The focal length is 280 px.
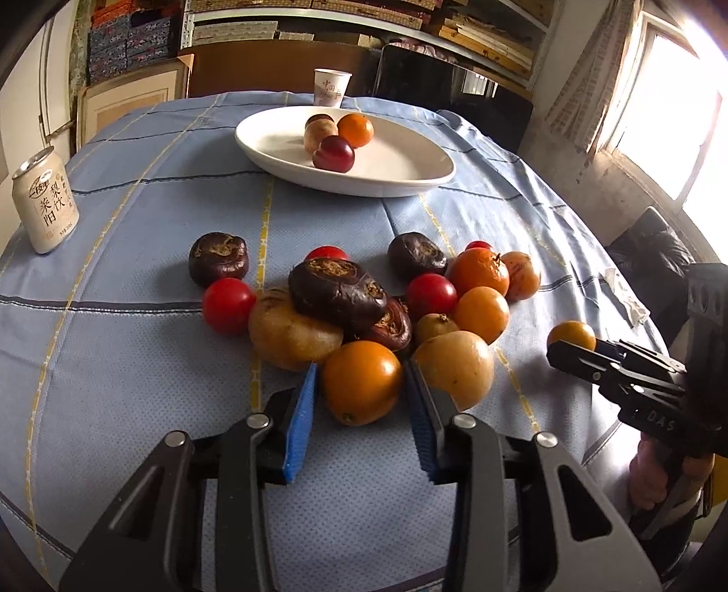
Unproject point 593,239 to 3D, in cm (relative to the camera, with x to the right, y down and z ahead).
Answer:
(40.7, -10.7, 35.3)

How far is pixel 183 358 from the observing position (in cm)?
12.9

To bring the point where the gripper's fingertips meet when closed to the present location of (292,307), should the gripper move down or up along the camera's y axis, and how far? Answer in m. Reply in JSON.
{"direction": "up", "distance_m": 0.032}

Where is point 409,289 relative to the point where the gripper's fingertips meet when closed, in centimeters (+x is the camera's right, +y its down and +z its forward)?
(3.1, -4.1, 4.2)

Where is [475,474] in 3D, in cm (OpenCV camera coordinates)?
(2.7, 4.1, 5.3)

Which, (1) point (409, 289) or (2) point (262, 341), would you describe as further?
(1) point (409, 289)

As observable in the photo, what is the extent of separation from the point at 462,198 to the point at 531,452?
31.7 centimetres

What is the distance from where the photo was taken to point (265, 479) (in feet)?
0.201

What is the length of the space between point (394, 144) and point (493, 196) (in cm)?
16.2

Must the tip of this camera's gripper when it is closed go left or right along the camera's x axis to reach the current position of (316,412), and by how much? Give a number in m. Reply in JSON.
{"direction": "left", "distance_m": 0.021}

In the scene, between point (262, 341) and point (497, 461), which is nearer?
point (497, 461)

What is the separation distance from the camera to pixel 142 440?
0.094 meters

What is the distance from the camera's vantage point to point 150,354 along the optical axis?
0.124 metres

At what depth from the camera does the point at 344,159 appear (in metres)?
0.239

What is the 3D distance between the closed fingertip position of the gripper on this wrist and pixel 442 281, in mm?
80

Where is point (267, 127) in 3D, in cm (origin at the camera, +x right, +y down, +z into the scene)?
(-11.8, -22.1, 29.5)

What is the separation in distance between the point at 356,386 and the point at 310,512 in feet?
0.202

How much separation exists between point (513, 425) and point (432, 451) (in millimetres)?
107

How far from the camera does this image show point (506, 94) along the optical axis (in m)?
1.078

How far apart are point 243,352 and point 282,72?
1.345m

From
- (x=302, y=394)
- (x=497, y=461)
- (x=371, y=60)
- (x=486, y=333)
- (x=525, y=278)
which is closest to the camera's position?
(x=497, y=461)

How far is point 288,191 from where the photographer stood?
9.52 inches

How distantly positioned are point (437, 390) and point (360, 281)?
64 millimetres

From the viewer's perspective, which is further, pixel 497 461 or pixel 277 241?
pixel 277 241

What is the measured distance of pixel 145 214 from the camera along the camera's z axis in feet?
0.619

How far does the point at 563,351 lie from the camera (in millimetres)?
142

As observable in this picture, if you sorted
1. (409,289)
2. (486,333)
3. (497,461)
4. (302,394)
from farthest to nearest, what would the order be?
1. (409,289)
2. (486,333)
3. (302,394)
4. (497,461)
